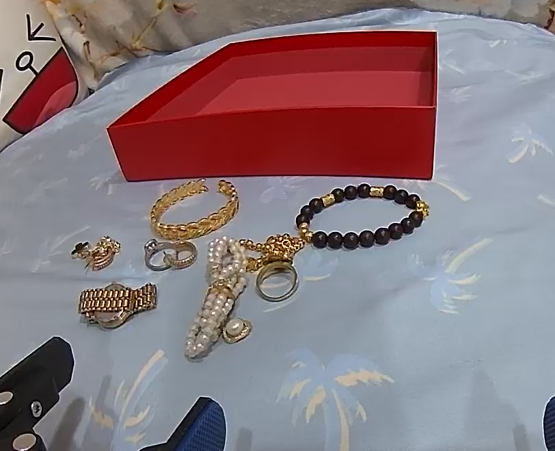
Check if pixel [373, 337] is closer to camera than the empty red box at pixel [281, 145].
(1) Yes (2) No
(1) Yes

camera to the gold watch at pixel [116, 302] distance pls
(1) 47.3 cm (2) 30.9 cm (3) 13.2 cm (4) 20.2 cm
(4) 20.2 cm

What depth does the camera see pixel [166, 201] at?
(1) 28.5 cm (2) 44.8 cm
(1) 28.5 cm

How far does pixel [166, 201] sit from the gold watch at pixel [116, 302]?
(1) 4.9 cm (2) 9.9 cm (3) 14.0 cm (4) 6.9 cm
(2) 9.9 cm

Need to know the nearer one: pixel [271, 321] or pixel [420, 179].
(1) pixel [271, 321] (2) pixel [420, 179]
(1) pixel [271, 321]

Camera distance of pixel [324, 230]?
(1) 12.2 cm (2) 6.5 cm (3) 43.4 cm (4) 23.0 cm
(4) 23.0 cm

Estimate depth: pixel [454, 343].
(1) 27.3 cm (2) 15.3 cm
(2) 15.3 cm

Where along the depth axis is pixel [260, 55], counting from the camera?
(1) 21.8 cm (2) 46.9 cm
(2) 46.9 cm

